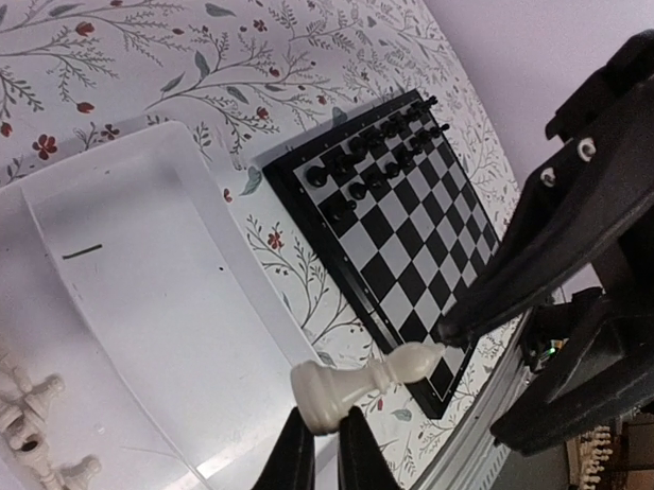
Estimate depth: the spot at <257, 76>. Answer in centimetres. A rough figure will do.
About 29 cm.
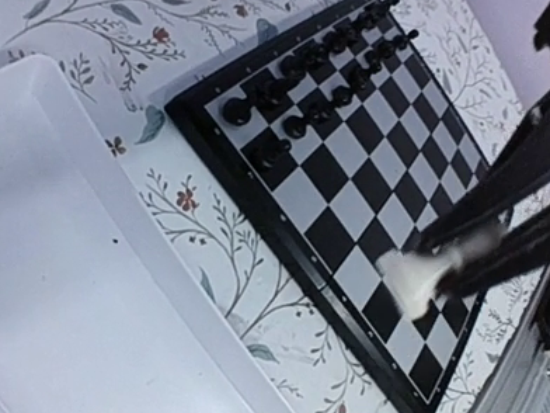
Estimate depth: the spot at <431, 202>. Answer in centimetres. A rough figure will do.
About 38 cm.
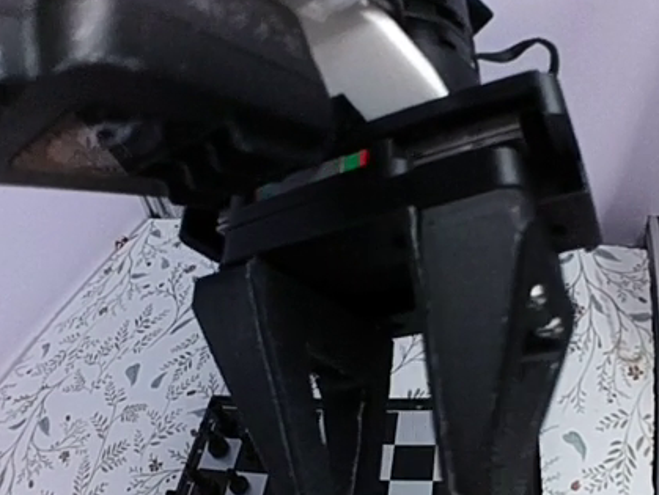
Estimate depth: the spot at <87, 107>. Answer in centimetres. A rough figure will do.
About 6 cm.
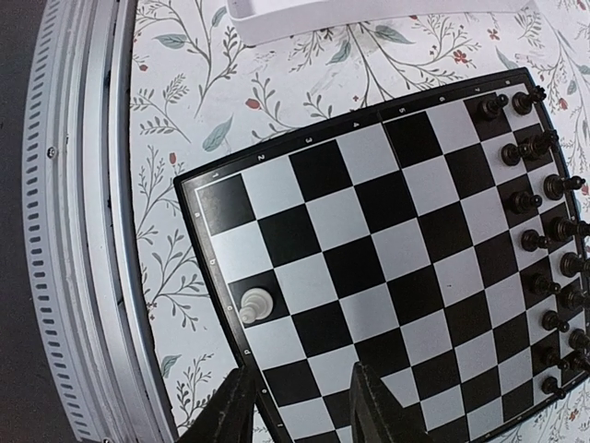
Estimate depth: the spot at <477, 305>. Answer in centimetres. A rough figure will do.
About 18 cm.
